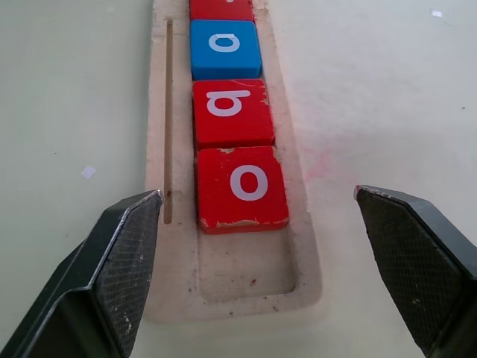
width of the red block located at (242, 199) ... 3.1cm
